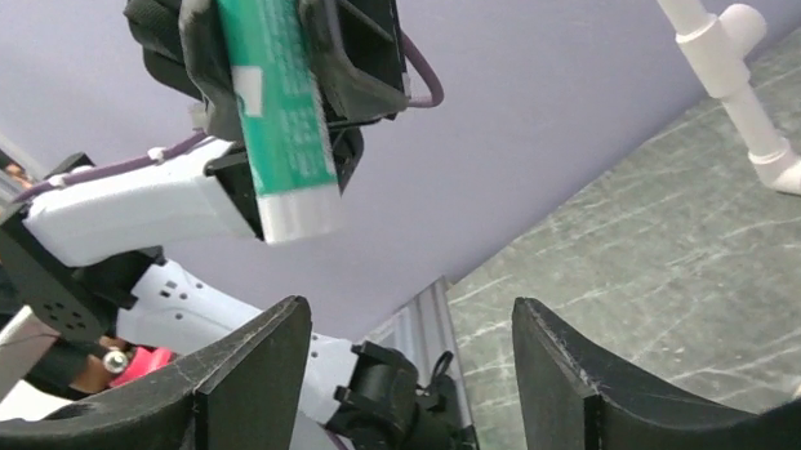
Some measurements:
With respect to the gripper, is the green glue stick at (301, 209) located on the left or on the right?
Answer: left
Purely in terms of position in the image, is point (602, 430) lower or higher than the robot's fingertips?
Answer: lower
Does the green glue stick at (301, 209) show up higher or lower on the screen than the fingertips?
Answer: higher
